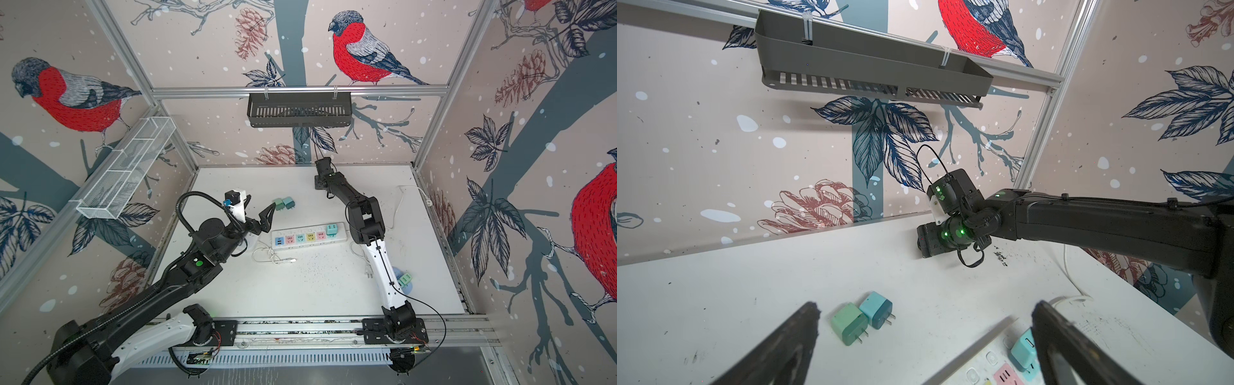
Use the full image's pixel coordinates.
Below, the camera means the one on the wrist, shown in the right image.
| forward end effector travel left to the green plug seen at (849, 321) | 6.3 inches |
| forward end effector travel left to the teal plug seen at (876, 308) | 7.3 inches |
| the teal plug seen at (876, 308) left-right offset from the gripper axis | left by 3.1 inches |
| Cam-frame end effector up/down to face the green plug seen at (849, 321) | down |
